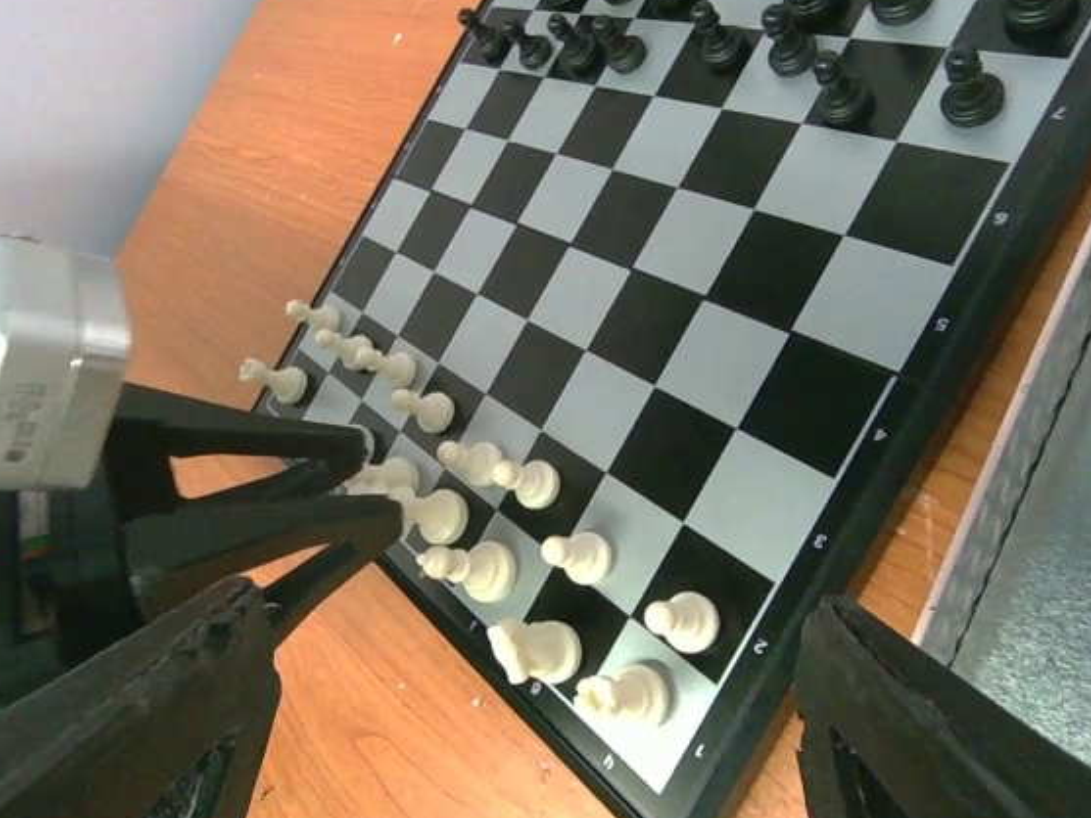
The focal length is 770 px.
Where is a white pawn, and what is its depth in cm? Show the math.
Location: (686, 621)
Opposite edges: (681, 591), (681, 652)
Span in pixels = 652 - 591 = 61 px
Physical span ≈ 1.6 cm
Depth = focal length * physical span / span in pixels = 770 * 1.6 / 61 = 20.2 cm
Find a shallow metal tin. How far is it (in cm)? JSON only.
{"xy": [1044, 605], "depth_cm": 17.6}
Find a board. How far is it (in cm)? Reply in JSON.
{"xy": [721, 304], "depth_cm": 24.0}
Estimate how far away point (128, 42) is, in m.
0.602
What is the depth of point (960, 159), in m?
0.209
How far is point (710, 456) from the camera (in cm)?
22.5
